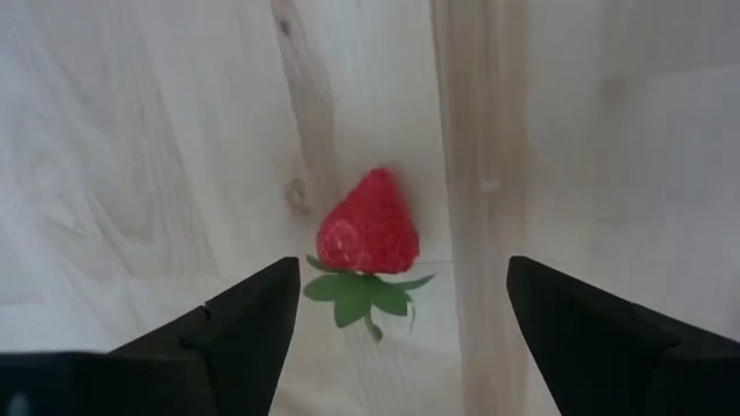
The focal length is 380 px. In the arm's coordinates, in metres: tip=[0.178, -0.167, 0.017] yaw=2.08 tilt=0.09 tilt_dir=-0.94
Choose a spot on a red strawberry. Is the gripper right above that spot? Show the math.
Red strawberry: at (365, 237)
Where the gripper would land: (408, 262)
Error right in the picture: about -0.012 m
Error up in the picture: about 0.009 m
Picture right, in the arm's axes = (cos(yaw), sin(yaw)) = (cos(2.08), sin(2.08)) = (-0.487, 0.873)
Picture up, in the arm's axes = (-sin(yaw), cos(yaw)) = (-0.873, -0.487)
Move = error right * picture right + error up * picture up = -0.012 * (-0.487, 0.873) + 0.009 * (-0.873, -0.487) = (-0.002, -0.015) m
New position = tip + move = (0.178, -0.167) + (-0.002, -0.015) = (0.176, -0.182) m
Distance to move = sqrt((-0.002)^2 + (-0.015)^2) = 0.015 m
Lined up (within 0.02 m)? 0.015 < 0.02, so yes
